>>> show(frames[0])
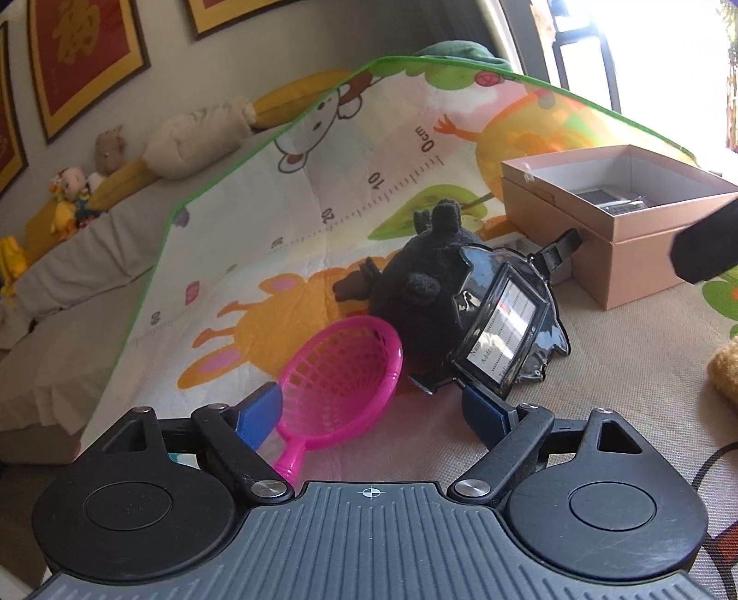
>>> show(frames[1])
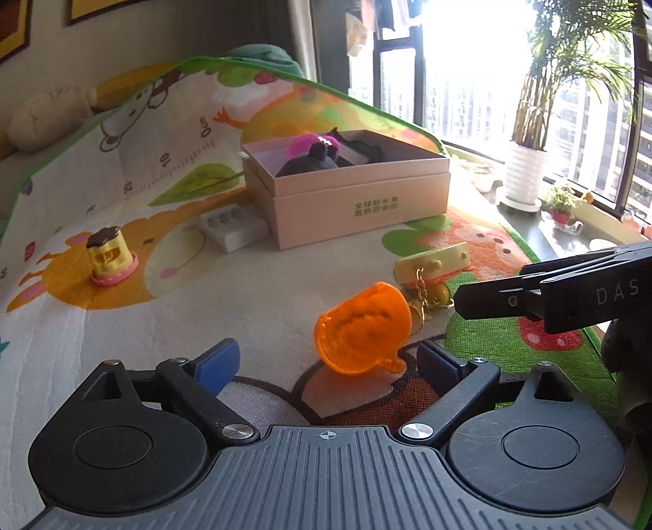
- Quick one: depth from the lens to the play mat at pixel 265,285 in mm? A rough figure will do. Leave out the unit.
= 239
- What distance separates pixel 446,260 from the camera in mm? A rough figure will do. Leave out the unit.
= 198
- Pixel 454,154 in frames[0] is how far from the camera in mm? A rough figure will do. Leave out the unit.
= 471
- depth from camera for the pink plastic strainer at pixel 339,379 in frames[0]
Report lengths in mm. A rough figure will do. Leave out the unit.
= 198
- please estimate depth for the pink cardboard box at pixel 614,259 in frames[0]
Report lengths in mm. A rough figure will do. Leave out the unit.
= 178
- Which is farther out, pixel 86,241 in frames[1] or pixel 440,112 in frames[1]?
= pixel 440,112 in frames[1]
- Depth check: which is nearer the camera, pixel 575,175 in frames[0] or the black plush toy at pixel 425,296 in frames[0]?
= black plush toy at pixel 425,296 in frames[0]
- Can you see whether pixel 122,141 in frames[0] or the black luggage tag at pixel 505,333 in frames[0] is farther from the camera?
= pixel 122,141 in frames[0]
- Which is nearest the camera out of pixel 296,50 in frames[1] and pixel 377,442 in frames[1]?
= pixel 377,442 in frames[1]
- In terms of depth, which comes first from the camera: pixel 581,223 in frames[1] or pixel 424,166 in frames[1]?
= pixel 424,166 in frames[1]
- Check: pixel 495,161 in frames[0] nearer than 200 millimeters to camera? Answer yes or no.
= no
